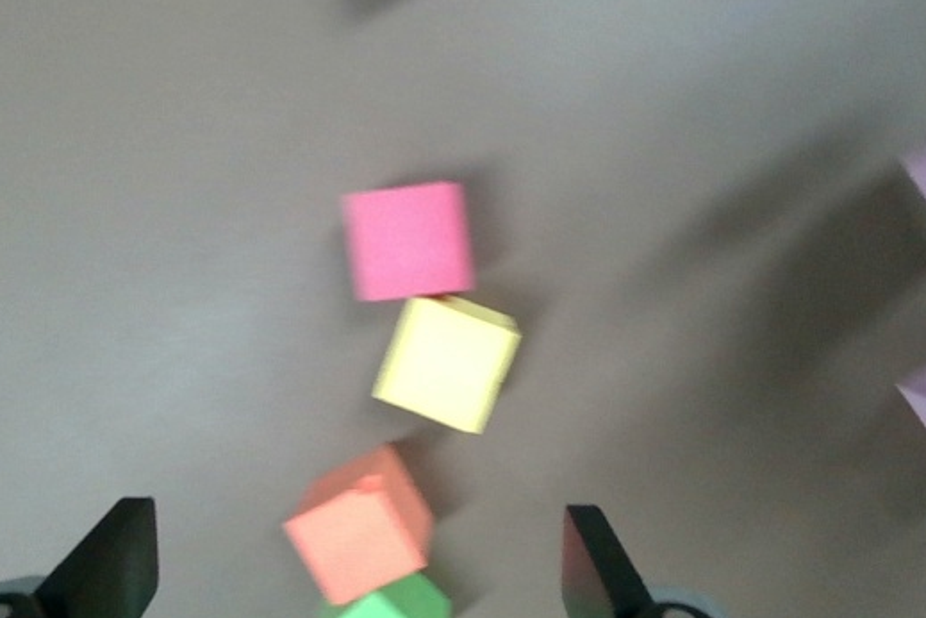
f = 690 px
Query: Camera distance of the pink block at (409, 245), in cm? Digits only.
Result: 38.5
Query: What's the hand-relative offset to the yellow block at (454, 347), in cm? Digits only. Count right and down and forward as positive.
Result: [3.7, -0.4, 22.5]
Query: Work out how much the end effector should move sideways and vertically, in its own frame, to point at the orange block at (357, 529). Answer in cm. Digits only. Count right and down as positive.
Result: [-1.8, 10.3]
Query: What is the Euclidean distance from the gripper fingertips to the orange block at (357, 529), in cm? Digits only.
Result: 25.1
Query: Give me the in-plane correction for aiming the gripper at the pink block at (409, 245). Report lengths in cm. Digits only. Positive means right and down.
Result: [1.2, -6.1]
